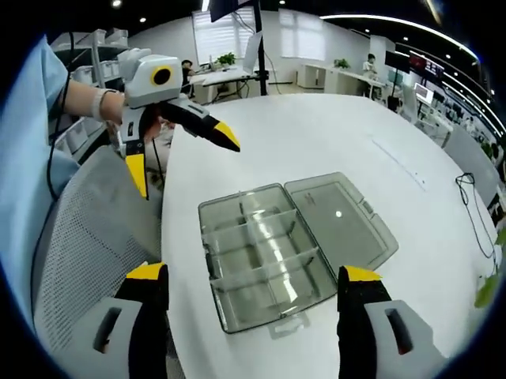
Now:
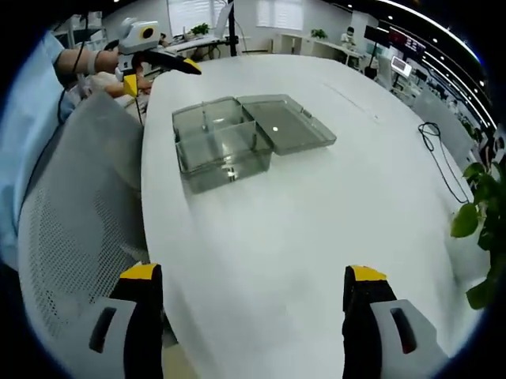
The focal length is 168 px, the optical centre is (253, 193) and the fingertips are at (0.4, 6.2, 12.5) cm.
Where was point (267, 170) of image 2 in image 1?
[321, 300]
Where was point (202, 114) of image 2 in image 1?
[239, 206]
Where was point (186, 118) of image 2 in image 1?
[217, 212]
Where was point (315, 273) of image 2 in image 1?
out of view
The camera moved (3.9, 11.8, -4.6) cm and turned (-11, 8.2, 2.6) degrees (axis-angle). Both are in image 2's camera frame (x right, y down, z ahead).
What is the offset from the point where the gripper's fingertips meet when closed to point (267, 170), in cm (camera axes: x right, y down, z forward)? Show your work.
Match in image 1: (321, 300)
Lens distortion: too large to triangulate
Estimated depth ≈ 22.7 cm
Right of the camera = (x - centre x) · depth / focal length = (267 - 253) · 22.7 / 168 = 1.9 cm
Down from the camera = (y - centre y) · depth / focal length = (170 - 193) · 22.7 / 168 = -3.1 cm
From the fingertips = (right, down, depth) - fingertips = (1.9, -3.1, 22.7) - (0.4, 6.2, 12.5) = (1.5, -9.3, 10.2) cm
Is that point where the fingertips would close? no
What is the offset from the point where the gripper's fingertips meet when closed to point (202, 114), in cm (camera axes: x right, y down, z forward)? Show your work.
Match in image 1: (239, 206)
Lens distortion: too large to triangulate
Estimated depth ≈ 26.9 cm
Right of the camera ≈ -9.2 cm
Down from the camera ≈ -14.3 cm
From the fingertips = (right, down, depth) - fingertips = (-9.2, -14.3, 26.9) - (0.4, 6.2, 12.5) = (-9.6, -20.5, 14.4) cm
Is that point where the fingertips would close? no
